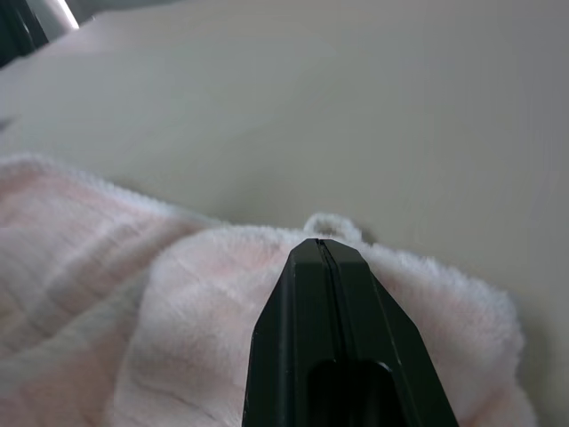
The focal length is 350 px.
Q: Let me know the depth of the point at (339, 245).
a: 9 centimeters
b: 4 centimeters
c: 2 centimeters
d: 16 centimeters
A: a
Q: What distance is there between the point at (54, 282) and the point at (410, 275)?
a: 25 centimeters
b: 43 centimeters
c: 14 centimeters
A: c
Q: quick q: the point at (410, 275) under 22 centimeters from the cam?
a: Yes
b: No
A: a
